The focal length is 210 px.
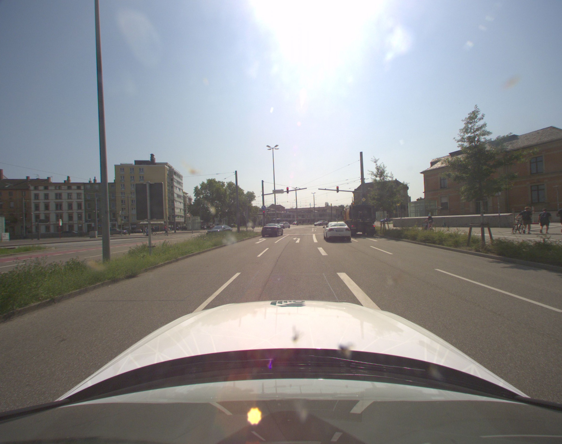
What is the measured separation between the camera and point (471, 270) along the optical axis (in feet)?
20.2

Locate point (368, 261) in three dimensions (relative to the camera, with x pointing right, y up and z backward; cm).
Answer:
(312, -150, -788)

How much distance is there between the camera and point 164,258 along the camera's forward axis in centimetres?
790

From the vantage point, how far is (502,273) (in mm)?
5800

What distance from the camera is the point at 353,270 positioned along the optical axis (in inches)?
251

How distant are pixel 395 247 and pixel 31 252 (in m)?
23.0

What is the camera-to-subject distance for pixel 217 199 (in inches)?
3131

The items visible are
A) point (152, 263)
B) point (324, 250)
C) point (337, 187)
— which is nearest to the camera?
point (152, 263)

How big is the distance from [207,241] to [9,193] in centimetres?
9531

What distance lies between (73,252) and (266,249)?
1296 centimetres

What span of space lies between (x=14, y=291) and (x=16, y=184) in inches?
4156

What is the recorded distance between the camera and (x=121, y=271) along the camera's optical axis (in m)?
5.77

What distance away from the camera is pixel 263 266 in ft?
24.0

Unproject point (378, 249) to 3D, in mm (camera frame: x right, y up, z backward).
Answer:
(4861, -1472, -10966)

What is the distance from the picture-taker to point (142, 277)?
20.1ft

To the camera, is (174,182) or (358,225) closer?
(358,225)

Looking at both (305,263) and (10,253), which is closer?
(305,263)

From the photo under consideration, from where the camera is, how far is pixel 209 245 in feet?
41.1

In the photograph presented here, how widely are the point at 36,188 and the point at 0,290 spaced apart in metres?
98.0

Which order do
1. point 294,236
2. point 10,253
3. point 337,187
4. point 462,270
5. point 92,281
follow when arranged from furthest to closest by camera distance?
point 337,187 > point 294,236 > point 10,253 > point 462,270 > point 92,281

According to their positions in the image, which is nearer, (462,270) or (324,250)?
(462,270)

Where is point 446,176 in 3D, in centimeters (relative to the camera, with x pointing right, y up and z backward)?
(787, 212, -1025)

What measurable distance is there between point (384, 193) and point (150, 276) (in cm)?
1956
